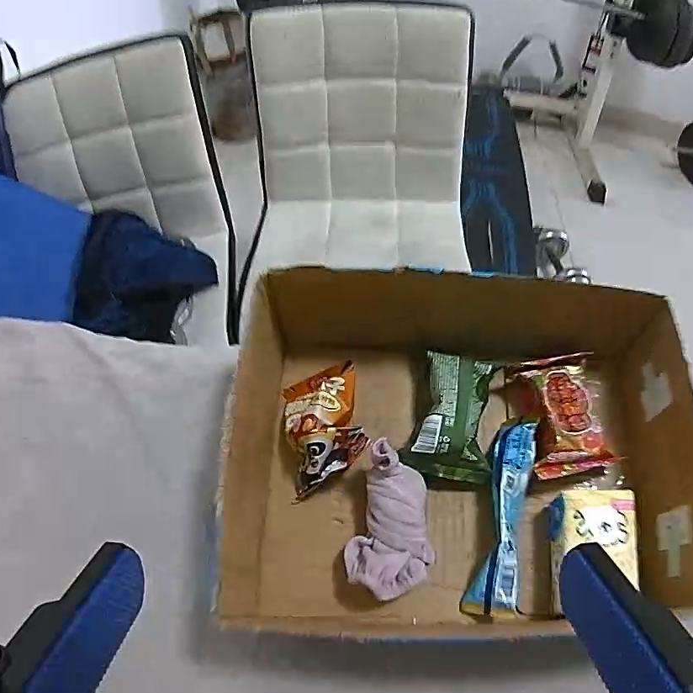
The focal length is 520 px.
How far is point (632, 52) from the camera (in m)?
1.24
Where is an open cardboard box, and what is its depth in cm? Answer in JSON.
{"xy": [678, 414], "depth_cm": 33.8}
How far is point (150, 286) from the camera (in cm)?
83.2
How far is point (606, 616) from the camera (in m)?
0.09
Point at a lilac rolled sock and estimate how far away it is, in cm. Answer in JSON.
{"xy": [392, 531], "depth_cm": 35.3}
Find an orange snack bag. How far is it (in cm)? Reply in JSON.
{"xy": [320, 418], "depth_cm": 38.0}
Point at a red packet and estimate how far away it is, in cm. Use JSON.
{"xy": [568, 414], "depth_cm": 39.5}
